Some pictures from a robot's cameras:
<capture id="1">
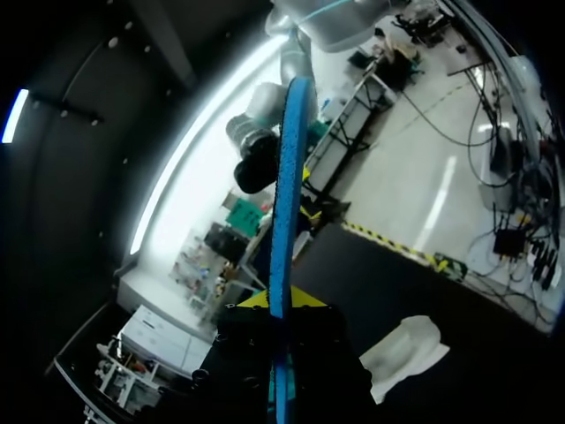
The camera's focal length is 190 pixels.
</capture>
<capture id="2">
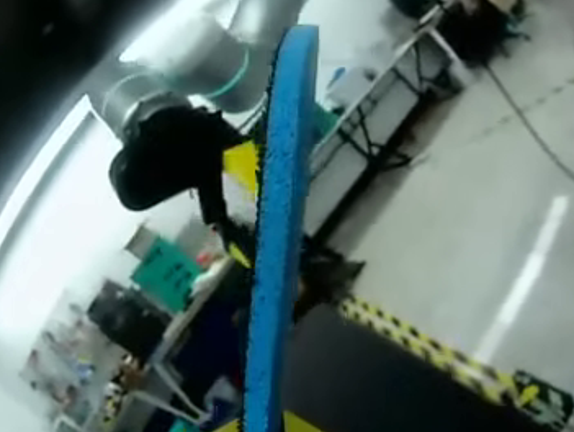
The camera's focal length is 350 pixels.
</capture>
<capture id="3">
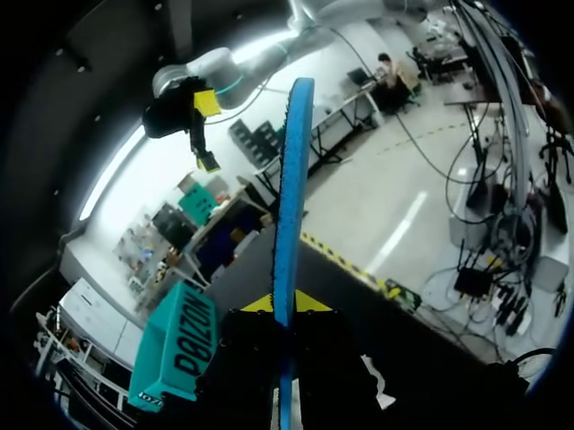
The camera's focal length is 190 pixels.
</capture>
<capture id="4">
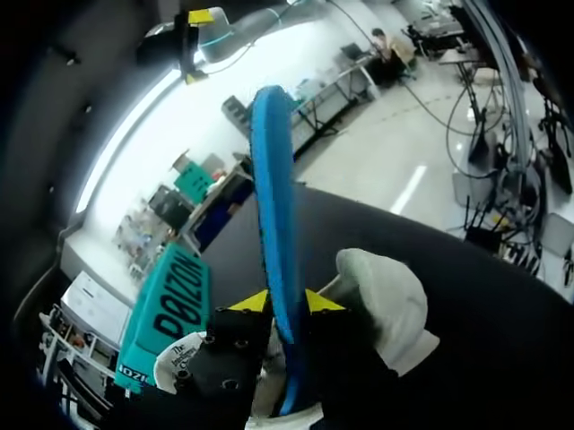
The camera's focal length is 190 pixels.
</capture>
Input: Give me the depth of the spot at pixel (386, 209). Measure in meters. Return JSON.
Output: {"estimate_m": 1.18}
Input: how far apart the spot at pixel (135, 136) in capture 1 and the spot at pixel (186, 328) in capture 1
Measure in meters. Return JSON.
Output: {"estimate_m": 3.32}
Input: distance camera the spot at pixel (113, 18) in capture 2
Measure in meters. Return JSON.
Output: {"estimate_m": 2.57}
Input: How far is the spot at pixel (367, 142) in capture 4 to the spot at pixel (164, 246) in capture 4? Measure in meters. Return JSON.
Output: {"estimate_m": 3.21}
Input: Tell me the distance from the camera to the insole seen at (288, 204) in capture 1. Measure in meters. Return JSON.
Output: {"estimate_m": 0.07}
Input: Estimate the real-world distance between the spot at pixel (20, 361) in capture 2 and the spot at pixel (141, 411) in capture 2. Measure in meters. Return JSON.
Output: {"estimate_m": 1.43}
